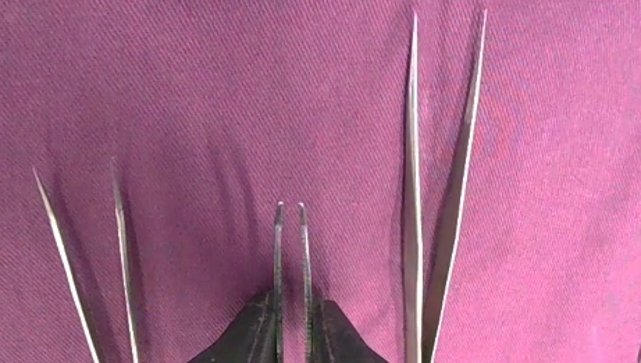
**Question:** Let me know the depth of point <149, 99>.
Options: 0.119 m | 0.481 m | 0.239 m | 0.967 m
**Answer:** 0.119 m

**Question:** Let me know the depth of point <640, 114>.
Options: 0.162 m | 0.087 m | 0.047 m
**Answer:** 0.162 m

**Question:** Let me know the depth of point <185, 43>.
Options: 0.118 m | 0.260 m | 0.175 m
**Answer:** 0.118 m

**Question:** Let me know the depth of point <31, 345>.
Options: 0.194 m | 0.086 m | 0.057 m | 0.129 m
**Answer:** 0.129 m

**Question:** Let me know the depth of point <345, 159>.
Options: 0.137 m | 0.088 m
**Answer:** 0.137 m

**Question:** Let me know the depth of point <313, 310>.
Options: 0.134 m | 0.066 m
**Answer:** 0.134 m

